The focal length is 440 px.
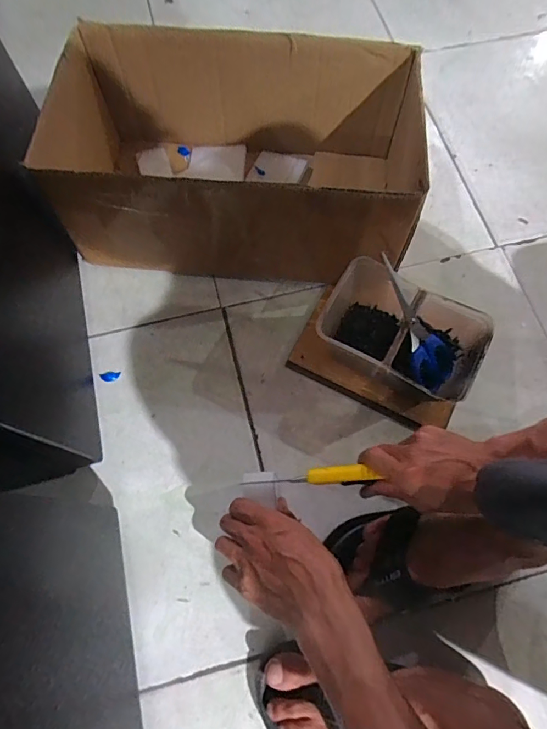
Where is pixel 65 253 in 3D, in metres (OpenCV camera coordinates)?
(-0.264, -0.141, 0.557)

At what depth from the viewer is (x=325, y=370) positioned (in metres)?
0.546

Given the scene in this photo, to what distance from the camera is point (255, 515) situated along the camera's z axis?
40.5cm

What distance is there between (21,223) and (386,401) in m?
0.486

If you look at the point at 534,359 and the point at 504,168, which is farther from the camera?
the point at 504,168

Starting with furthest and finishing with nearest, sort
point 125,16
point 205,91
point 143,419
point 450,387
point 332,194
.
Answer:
point 125,16, point 205,91, point 143,419, point 450,387, point 332,194

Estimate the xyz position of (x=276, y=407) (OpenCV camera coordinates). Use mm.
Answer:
(4, 52, 538)

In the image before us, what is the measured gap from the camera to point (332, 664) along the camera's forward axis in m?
0.320

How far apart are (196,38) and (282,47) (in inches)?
4.01

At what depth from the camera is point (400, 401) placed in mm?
528

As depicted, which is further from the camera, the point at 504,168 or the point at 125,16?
the point at 125,16

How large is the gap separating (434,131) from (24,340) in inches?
25.72

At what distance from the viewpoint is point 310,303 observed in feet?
1.917

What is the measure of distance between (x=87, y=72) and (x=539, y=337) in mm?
663

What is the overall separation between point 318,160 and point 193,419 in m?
0.422

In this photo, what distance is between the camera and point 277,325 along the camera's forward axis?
0.572 m

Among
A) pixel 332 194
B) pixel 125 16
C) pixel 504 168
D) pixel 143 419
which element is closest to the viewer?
pixel 332 194

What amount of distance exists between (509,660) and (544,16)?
1000 mm

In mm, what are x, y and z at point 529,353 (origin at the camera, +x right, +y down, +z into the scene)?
(326, -14, 559)

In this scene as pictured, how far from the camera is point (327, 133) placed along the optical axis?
2.049ft

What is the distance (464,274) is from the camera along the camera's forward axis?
1.955 ft

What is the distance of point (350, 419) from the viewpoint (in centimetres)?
52.9

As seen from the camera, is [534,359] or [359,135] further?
[359,135]
